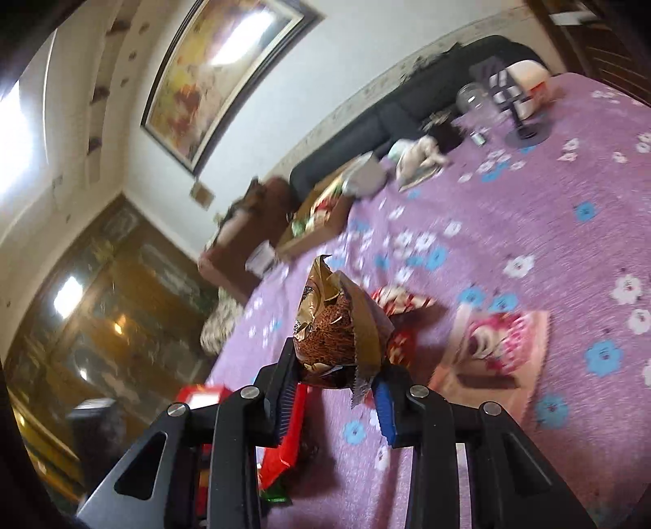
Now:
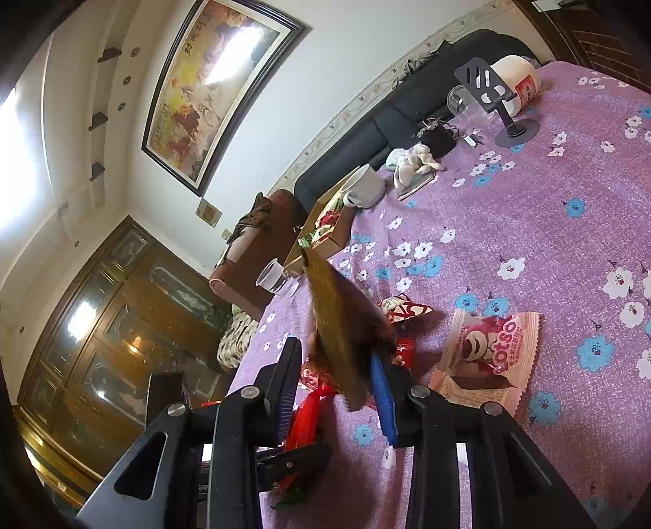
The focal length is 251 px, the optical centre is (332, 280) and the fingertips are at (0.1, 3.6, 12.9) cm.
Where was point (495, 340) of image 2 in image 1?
[504, 337]
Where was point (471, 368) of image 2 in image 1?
[478, 365]
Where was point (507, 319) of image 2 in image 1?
[516, 317]
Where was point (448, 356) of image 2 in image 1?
[451, 352]
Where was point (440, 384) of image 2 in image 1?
[442, 382]
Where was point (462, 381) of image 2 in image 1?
[468, 380]
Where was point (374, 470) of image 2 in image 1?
[365, 470]
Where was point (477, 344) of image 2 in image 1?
[485, 340]
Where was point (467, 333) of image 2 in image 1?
[473, 328]
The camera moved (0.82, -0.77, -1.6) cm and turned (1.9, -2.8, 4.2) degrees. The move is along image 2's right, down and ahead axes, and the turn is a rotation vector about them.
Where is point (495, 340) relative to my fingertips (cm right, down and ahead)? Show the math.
Match in image 1: (504, 337)
Lens distortion: too large to triangulate
Depth ≈ 13.2 cm
Right of the camera ≈ 10.4 cm
Down from the camera ≈ 3.8 cm
From the fingertips = (right, down, depth) - fingertips = (10.4, 3.8, 13.2) - (0.1, 3.6, 12.9) = (10.3, 0.2, 0.3) cm
Between the fingers? no
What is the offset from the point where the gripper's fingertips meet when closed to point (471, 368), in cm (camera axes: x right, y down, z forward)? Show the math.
Match in image 1: (478, 365)
Lens distortion: too large to triangulate
Depth ≈ 14.2 cm
Right of the camera ≈ 9.4 cm
Down from the camera ≈ 5.9 cm
From the fingertips = (right, down, depth) - fingertips = (9.4, 5.9, 14.2) - (0.1, 3.6, 12.9) = (9.3, 2.3, 1.3) cm
Between the fingers? no
